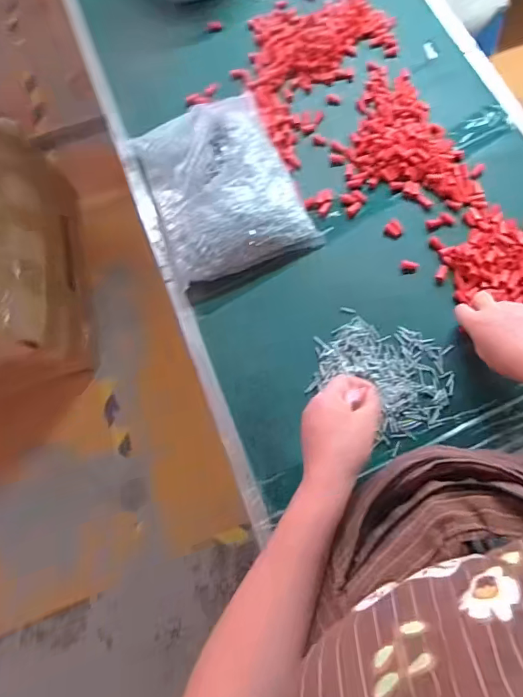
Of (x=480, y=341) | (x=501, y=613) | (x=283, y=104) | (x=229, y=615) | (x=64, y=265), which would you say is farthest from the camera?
(x=64, y=265)

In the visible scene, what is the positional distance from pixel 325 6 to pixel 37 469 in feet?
4.640

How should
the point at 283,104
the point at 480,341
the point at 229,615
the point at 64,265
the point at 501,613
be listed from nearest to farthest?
1. the point at 501,613
2. the point at 229,615
3. the point at 480,341
4. the point at 283,104
5. the point at 64,265

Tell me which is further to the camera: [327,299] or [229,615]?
[327,299]

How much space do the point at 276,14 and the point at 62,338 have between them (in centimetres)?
95.9

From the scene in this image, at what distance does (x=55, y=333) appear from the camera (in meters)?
1.251

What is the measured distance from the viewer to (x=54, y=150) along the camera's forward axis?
5.397ft

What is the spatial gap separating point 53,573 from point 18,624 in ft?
0.413

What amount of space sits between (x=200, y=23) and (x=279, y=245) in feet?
1.546

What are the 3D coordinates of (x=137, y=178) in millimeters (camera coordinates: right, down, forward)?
(-189, -268, 698)

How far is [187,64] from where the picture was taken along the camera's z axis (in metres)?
0.748

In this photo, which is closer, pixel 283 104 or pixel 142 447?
pixel 283 104

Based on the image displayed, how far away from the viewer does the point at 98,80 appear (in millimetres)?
759

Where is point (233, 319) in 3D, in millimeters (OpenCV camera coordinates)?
(-34, -46, 639)

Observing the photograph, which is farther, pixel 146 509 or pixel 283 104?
pixel 146 509

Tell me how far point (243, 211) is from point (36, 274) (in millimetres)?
763

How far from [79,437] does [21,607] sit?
0.447 m

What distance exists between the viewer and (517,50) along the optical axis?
1.494 m

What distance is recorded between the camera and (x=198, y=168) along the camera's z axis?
0.625 meters

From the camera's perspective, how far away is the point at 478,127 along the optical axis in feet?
2.044

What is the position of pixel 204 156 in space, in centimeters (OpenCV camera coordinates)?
(-7.8, -27.5, 62.2)

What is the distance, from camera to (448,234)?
60.9cm

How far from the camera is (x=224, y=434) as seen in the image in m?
0.608
